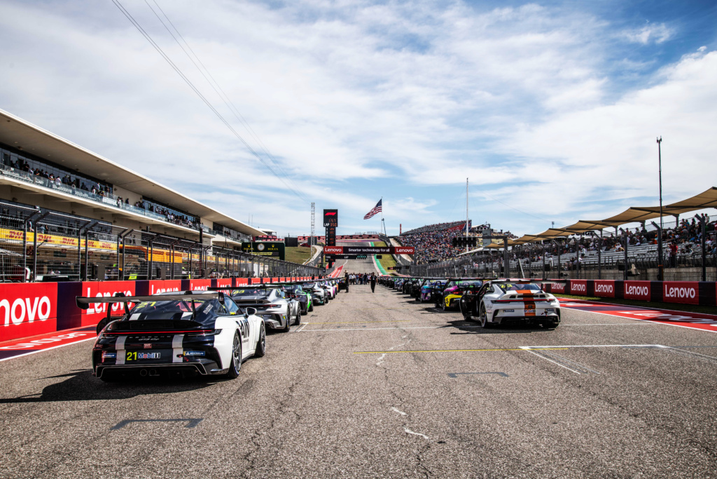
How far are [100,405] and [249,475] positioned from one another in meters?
2.76

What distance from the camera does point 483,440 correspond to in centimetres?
421

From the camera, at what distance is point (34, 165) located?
38.9 metres

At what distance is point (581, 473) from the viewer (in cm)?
352

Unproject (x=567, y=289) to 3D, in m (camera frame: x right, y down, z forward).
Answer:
(10.65, 2.53, 26.78)

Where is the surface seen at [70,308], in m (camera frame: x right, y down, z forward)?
(-7.11, 1.71, 12.98)

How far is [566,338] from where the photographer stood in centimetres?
1040

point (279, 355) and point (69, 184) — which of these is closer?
point (279, 355)

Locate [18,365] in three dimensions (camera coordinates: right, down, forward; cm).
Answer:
(-506, 188, 783)

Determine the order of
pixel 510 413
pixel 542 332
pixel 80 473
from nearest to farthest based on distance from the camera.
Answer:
pixel 80 473 < pixel 510 413 < pixel 542 332

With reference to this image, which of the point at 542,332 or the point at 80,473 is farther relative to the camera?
the point at 542,332

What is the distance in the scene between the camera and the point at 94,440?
4301mm

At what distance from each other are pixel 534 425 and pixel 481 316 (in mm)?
8720

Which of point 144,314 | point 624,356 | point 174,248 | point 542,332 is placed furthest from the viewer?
point 174,248

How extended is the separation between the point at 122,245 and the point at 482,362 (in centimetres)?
1207

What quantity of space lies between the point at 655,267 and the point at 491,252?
68.6ft

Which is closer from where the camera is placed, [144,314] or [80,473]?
[80,473]

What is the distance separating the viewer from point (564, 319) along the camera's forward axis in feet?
47.5

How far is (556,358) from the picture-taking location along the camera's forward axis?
8039mm

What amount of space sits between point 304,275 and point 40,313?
172 ft

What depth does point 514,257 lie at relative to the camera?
34.4 metres

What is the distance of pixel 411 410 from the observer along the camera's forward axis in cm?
519

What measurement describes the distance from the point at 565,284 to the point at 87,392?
2507 cm
